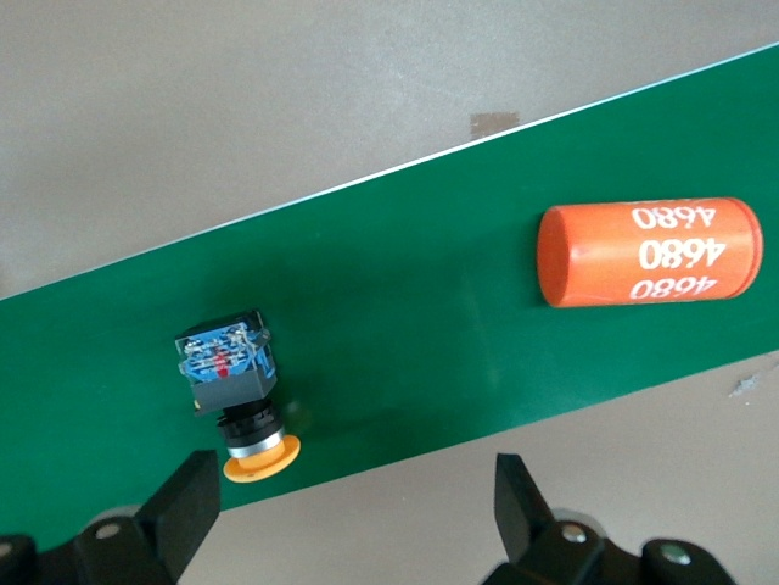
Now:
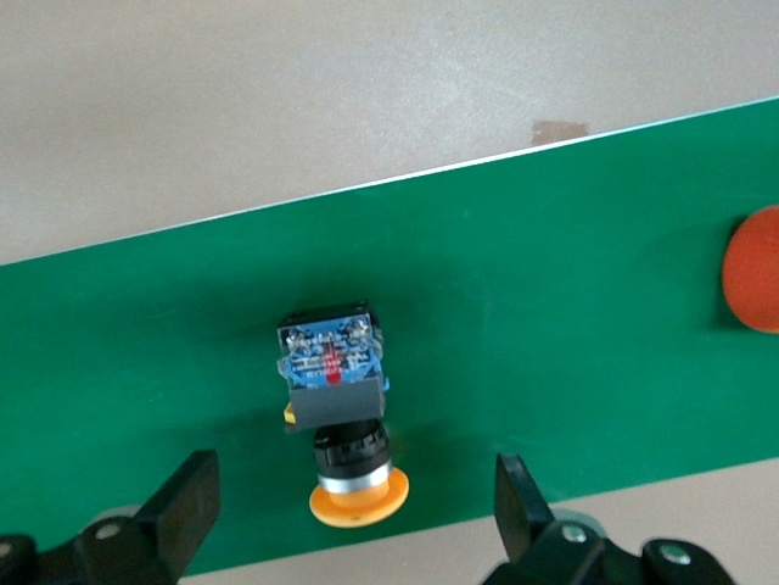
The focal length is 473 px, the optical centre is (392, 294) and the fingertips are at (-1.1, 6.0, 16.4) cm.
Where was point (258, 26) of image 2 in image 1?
[228, 61]
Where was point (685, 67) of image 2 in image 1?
[598, 54]
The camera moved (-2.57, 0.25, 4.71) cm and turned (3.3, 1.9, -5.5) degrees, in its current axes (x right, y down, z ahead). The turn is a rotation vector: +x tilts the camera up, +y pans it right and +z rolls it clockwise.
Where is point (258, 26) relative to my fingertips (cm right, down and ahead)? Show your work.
Match in image 1: (228, 61)
Lens distortion: small
Without the rotation = (228, 61) rotated by (-3.3, -1.9, 5.5) degrees = (237, 77)
Disparity in y = 77 - 26 = 51 px
Pixels from centre = 77 - 294 = -217 px
Depth = (focal length · move down - pixels from centre · move ahead) / disparity = (473 · 0.25 - (-217) · 4.71) / 51 = (118.25 - (-1022.07)) / 51 = 1140.32 / 51 = 22.4 cm
Right of the camera ≈ -6.4 cm
Down from the camera ≈ -12.9 cm
Offset = (right, down, depth) - fingertips = (-6.4, -12.9, 22.4) - (-1.1, 6.0, 16.4) = (-5.3, -18.9, 6.0) cm
Between the fingers? no
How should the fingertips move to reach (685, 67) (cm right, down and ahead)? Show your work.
Match in image 1: (598, 54)
Lens distortion: small
Without the rotation = (598, 54) rotated by (-3.3, -1.9, 5.5) degrees = (594, 109)
Disparity in x = 594 - 685 = -91 px
Pixels from centre = 594 - 392 = 202 px
Depth = (focal length · move right - pixels from centre · move ahead) / disparity = (473 · (-2.57) - 202 · 4.71) / (-91) = (-1215.61 - 951.42) / (-91) = -2167.03 / (-91) = 23.8 cm
Right of the camera ≈ 15.0 cm
Down from the camera ≈ -11.6 cm
Offset = (right, down, depth) - fingertips = (15.0, -11.6, 23.8) - (-1.1, 6.0, 16.4) = (16.1, -17.6, 7.4) cm
Between the fingers? no
